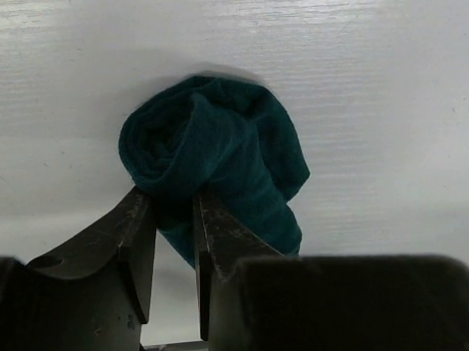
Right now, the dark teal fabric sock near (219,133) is 2.7 centimetres from the gripper tips.
